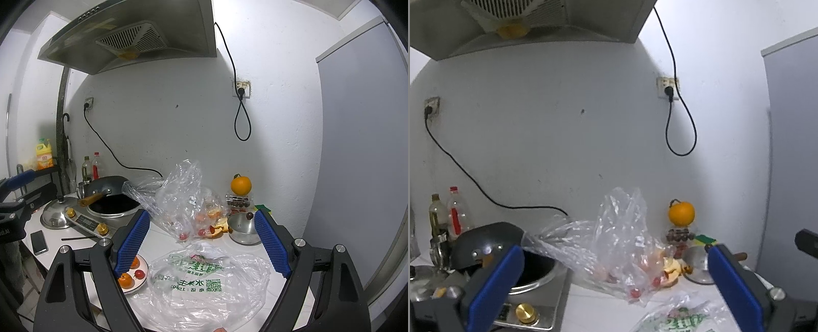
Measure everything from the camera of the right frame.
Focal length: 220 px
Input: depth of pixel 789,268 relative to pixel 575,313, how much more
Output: 0.094m
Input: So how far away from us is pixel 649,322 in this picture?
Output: 0.375m
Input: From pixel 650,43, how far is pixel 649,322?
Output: 0.942m
